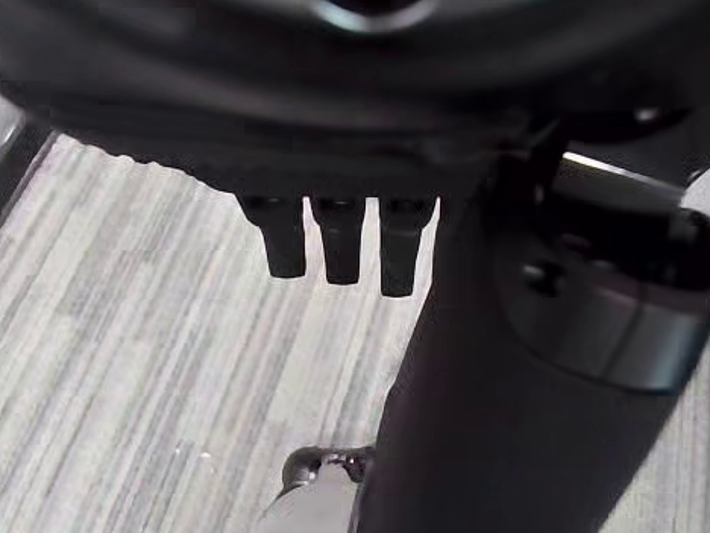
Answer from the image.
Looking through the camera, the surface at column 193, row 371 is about 61.2 centimeters away.
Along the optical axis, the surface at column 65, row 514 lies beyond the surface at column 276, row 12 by 51.2 centimeters.
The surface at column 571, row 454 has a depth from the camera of 7.6 centimeters.
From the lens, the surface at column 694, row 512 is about 50.1 centimeters away.
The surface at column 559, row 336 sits 6.5 centimeters from the camera.
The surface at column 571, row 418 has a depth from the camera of 7.1 centimeters.
